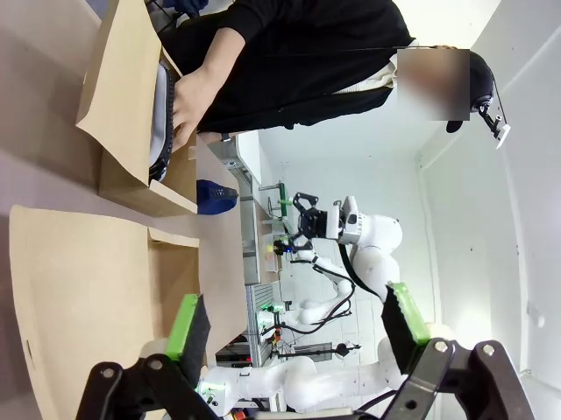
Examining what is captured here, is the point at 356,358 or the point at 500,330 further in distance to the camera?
the point at 356,358

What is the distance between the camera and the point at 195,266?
554 mm

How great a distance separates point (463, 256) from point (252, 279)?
184.0 cm

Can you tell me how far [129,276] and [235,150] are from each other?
1438 millimetres

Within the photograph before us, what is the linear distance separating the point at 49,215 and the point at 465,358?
0.998 ft

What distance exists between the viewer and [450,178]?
2613 millimetres

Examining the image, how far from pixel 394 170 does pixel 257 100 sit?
9.375 ft

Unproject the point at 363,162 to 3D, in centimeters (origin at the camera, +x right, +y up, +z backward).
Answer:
(90.2, 57.0, -334.9)

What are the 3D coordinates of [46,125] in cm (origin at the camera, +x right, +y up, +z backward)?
(-27.8, 10.6, -29.6)

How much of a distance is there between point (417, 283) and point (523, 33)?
2.461 metres

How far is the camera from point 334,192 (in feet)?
10.774

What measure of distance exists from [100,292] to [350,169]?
3.258 metres

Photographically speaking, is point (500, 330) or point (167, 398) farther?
point (500, 330)

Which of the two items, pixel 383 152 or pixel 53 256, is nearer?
pixel 53 256

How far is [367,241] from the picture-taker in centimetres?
81.2

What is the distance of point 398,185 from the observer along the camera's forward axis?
10.612 feet

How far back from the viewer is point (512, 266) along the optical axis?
1732 millimetres

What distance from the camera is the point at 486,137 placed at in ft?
6.458

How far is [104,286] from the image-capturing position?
28.2 cm

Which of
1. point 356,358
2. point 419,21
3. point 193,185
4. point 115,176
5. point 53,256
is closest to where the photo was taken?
point 53,256

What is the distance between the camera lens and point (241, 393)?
0.962 m

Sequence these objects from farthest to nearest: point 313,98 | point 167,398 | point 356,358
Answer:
point 356,358 > point 313,98 > point 167,398

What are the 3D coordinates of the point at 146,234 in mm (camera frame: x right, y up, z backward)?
(-169, -26, -377)
